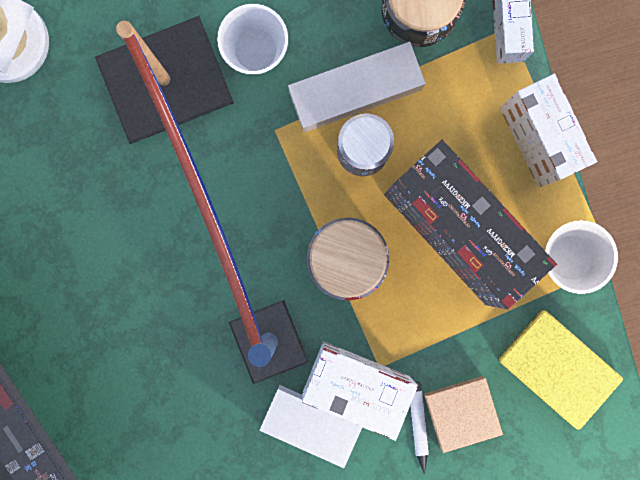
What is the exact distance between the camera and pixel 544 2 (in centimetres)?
249.1

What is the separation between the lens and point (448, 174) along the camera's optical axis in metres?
1.638

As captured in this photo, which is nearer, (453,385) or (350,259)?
(350,259)

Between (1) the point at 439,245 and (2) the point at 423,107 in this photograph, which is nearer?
(1) the point at 439,245

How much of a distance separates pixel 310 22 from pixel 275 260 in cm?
24.5

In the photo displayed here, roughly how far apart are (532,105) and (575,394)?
1.037 ft

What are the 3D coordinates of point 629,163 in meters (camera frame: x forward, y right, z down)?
(2.487, 0.421, -0.104)

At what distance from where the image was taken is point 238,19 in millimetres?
1805

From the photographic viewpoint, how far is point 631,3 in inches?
98.07

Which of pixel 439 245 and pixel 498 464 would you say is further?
pixel 498 464

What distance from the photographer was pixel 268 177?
1.864 metres

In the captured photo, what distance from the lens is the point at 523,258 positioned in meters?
1.637

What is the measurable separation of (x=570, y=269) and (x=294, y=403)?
31.6 cm

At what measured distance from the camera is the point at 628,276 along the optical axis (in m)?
2.484

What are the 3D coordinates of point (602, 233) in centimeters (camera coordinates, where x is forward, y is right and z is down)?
(179.1, 27.7, -0.6)

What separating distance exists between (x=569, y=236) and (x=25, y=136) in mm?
563

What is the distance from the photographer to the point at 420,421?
6.059ft
